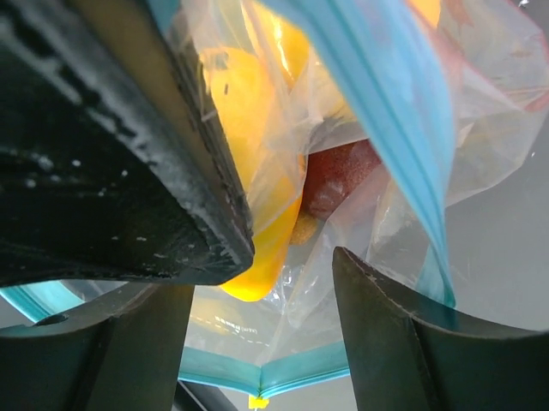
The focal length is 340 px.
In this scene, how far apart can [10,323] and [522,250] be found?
1.281 ft

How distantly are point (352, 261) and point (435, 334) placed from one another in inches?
2.42

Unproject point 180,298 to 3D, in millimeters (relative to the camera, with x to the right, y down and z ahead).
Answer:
(-33, 32, 119)

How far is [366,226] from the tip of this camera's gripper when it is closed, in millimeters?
79

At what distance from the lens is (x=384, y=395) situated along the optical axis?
86mm

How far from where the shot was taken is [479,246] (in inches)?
7.48

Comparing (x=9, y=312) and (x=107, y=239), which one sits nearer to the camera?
(x=107, y=239)

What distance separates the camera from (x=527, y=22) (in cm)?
16.9

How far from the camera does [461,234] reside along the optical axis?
7.54 inches

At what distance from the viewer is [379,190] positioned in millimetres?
193

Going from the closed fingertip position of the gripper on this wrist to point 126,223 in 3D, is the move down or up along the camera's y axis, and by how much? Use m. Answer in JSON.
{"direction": "up", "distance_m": 0.018}

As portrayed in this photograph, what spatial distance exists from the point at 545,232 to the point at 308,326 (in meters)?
0.147

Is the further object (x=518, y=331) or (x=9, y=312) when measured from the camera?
(x=9, y=312)

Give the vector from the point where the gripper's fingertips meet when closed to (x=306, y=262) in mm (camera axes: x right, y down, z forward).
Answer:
(24, 14, 64)

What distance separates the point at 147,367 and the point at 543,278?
0.206m

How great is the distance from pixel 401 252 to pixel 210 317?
5.30 inches

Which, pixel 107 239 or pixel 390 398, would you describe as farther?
pixel 390 398

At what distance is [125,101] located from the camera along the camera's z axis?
0.098 ft

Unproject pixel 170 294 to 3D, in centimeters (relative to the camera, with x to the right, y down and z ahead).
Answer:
(-3.3, 2.7, 10.7)

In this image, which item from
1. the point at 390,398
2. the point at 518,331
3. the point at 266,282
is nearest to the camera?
the point at 518,331

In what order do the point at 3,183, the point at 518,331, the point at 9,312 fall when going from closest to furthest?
the point at 3,183 < the point at 518,331 < the point at 9,312

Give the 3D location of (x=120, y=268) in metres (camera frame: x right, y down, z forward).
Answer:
(-0.025, 0.010, 0.053)

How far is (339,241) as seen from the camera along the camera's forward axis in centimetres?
20.6

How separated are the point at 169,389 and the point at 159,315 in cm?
3.0

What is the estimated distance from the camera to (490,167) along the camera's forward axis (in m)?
0.185

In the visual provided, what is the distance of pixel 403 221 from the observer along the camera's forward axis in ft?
0.645

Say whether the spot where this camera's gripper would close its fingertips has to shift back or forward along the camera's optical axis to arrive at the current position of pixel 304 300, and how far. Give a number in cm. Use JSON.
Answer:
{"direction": "forward", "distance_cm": 7.1}
